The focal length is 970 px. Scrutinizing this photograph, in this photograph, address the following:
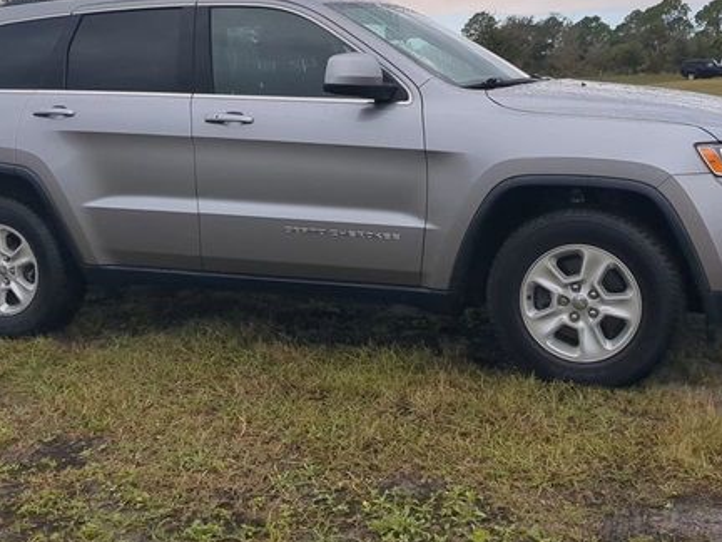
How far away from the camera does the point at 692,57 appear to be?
78.3 meters

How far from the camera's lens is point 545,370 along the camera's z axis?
167 inches

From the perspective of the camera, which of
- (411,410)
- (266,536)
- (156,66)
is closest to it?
(266,536)

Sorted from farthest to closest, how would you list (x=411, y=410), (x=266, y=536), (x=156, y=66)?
(x=156, y=66), (x=411, y=410), (x=266, y=536)

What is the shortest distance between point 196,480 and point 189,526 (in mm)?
308

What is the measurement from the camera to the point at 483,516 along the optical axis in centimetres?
319

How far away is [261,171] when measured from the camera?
4.57 meters

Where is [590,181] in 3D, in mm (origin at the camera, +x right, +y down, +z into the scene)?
(961, -374, 4058)

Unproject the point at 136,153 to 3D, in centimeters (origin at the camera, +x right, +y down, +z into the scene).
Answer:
(-112, -59, 482)

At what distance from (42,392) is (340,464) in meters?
1.62

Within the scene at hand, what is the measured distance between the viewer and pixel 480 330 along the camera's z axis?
5155 mm

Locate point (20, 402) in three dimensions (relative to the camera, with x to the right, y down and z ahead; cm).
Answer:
(-152, 59, 438)

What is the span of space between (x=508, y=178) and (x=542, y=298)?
56cm

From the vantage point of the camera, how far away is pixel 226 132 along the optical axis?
4601mm

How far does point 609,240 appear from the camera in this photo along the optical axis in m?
4.08

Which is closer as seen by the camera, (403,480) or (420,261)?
(403,480)

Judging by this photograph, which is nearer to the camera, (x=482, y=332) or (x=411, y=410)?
(x=411, y=410)

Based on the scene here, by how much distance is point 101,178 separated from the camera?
4902 millimetres

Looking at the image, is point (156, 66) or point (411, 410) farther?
point (156, 66)

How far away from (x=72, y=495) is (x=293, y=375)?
128 cm

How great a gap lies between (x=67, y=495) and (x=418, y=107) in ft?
7.06

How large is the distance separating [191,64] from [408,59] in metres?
1.12

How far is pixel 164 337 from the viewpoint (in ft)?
16.9
